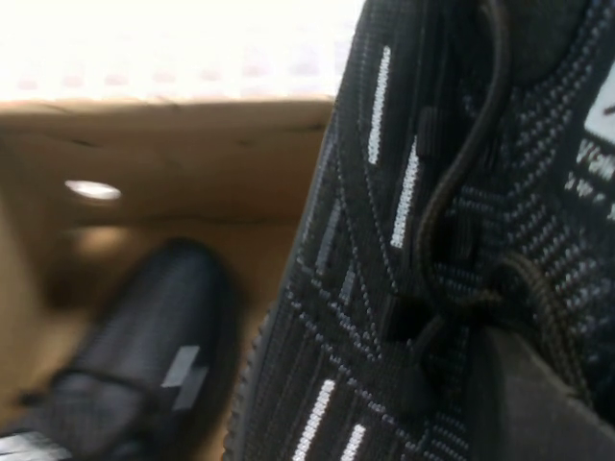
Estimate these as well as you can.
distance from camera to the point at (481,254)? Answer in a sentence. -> It's roughly 4.4 inches from the lens.
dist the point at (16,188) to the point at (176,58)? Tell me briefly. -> Around 7.6 inches, point to point.
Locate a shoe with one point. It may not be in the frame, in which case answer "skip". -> (384,289)
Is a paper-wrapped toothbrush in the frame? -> no
